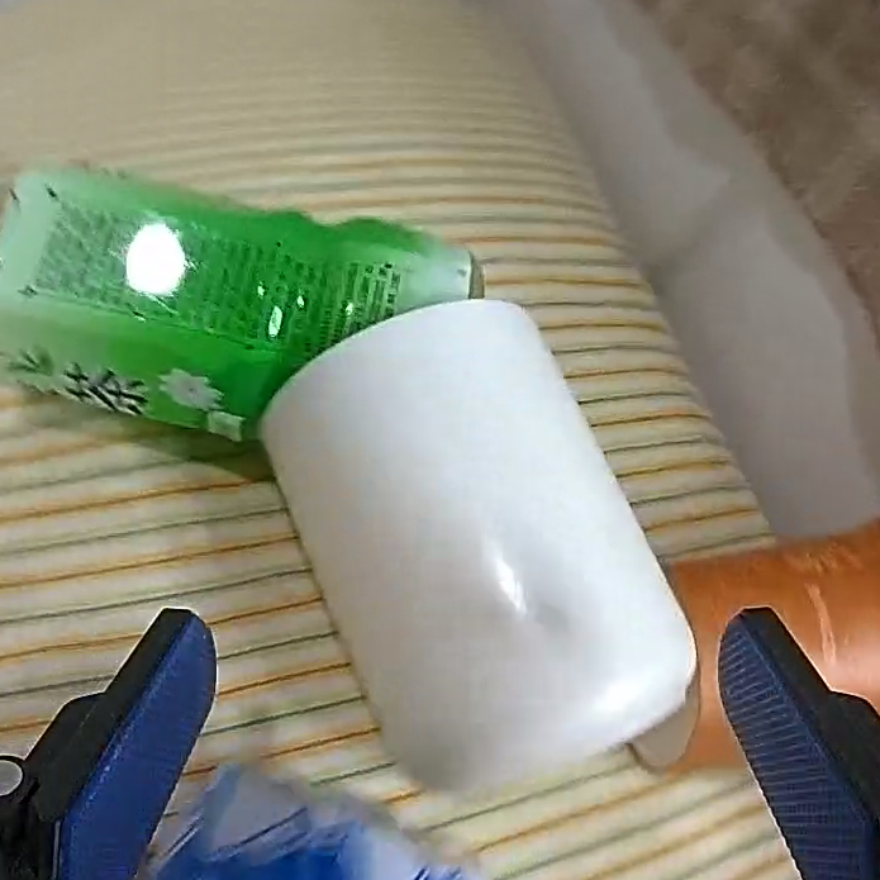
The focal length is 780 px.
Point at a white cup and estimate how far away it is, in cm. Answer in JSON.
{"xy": [514, 628], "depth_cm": 13.8}
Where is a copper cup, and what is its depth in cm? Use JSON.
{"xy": [879, 605], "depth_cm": 17.2}
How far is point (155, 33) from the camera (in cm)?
27.8
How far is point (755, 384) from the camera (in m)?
0.273
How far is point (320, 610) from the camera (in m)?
0.193
